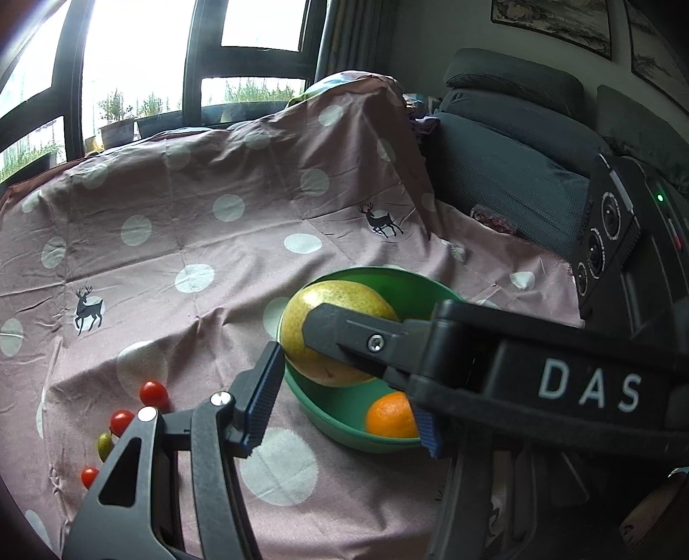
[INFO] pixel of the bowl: [387, 273]
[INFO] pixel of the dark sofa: [508, 172]
